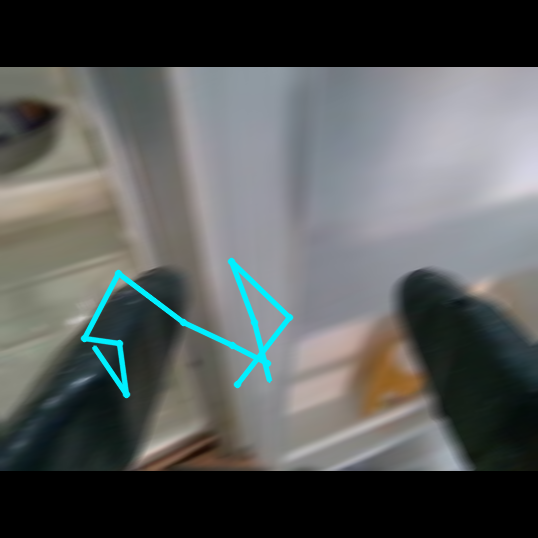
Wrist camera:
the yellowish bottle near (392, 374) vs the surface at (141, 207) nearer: surface at (141, 207)
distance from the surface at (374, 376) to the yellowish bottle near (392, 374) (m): 0.029
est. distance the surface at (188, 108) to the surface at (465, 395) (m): 0.114
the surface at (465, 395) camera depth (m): 0.069
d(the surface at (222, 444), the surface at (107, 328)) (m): 0.466
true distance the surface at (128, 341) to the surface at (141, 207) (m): 0.148
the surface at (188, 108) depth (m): 0.114
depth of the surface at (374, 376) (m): 0.416
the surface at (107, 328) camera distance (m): 0.064
